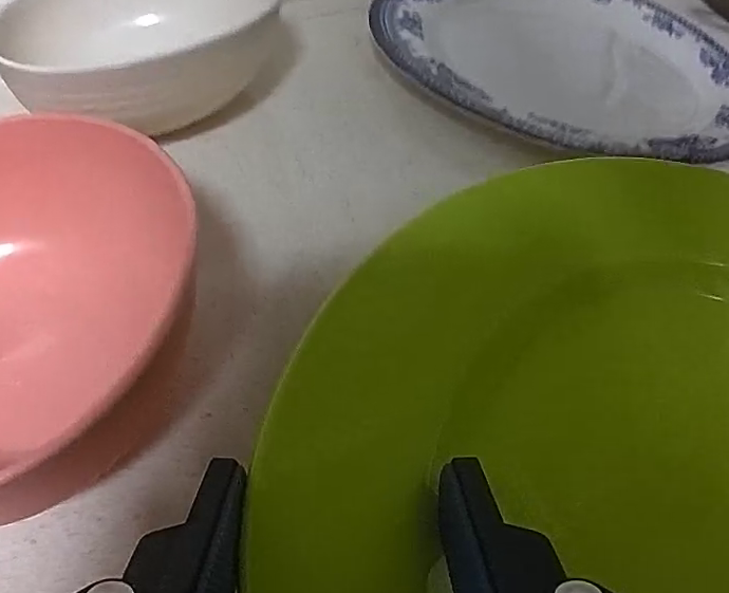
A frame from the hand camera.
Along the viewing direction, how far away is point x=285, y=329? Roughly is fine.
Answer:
Maybe 20 centimetres.
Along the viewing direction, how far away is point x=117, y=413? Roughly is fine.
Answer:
Maybe 12 centimetres.
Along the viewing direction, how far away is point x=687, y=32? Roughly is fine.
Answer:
Maybe 34 centimetres.
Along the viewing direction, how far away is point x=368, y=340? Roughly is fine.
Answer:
Maybe 14 centimetres.
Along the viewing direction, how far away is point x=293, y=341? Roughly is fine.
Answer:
Maybe 19 centimetres.
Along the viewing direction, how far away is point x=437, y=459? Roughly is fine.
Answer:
Maybe 13 centimetres.
